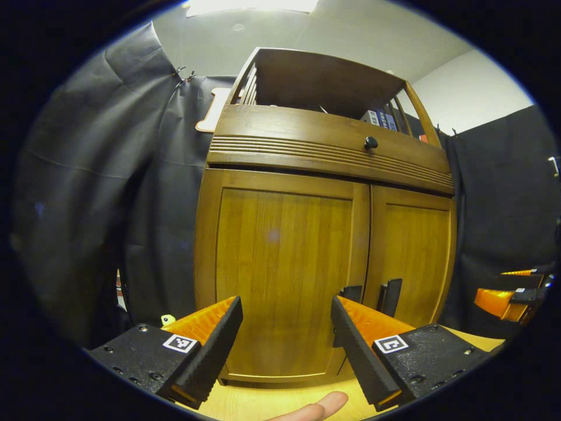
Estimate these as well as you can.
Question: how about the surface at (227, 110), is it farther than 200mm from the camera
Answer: Yes.

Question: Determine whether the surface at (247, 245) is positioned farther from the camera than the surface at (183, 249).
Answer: No.

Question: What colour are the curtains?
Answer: The curtains are black.

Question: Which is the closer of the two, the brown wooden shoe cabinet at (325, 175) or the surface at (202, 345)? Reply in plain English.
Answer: Between the brown wooden shoe cabinet at (325, 175) and the surface at (202, 345), the one that comes first in depth is the surface at (202, 345).

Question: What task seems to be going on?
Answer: The gripper seems to be facing the furniture to open or close one of its doors.

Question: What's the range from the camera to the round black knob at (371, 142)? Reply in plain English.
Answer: The round black knob at (371, 142) sits 279mm from the camera.

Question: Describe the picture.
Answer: A fisheye view shows a two-door brown wooden cabinet with a drawer and an open top shelf, dark curtains on both sides, black and orange gripper jaws in front, and a fingertip at the bottom edge.

